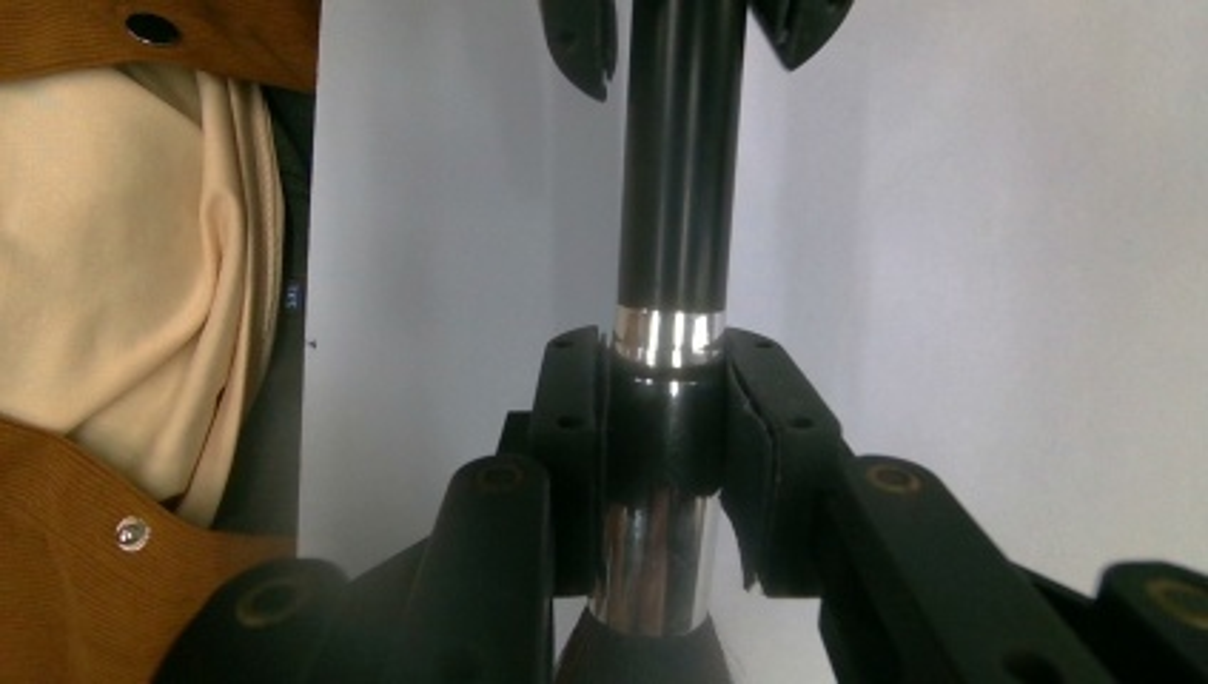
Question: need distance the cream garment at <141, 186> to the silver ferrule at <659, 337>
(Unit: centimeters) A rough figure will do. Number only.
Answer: 21

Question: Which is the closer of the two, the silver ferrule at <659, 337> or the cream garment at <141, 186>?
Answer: silver ferrule

